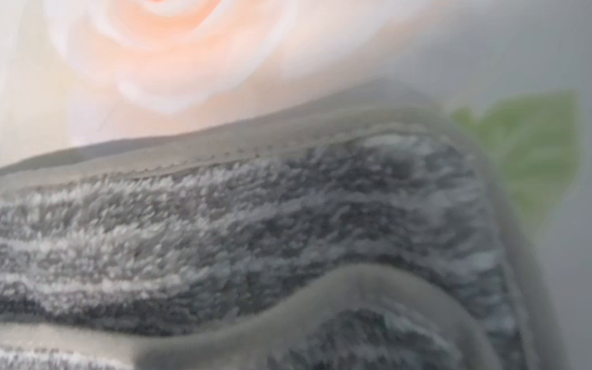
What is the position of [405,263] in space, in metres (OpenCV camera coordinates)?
(0.023, 0.016, 0.097)

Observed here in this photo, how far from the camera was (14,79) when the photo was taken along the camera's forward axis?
0.368ft

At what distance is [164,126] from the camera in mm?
106

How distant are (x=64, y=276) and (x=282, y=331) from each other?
0.215ft

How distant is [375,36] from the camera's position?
99 millimetres

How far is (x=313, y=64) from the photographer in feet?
0.330

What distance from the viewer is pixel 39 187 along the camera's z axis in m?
0.108

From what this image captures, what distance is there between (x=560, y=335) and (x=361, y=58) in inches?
2.72

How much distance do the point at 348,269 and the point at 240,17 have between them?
2.58 inches

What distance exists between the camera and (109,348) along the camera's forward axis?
4.11 inches

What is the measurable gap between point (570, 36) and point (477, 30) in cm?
1.7

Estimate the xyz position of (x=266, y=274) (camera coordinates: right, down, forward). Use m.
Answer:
(-0.008, 0.021, 0.099)

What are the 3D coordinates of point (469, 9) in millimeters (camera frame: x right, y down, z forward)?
(37, -37, 96)

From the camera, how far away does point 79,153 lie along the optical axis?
10.9 cm

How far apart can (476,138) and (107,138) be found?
9.6 cm

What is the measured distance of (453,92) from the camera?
0.098 meters

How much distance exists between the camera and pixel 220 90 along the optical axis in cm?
10.4
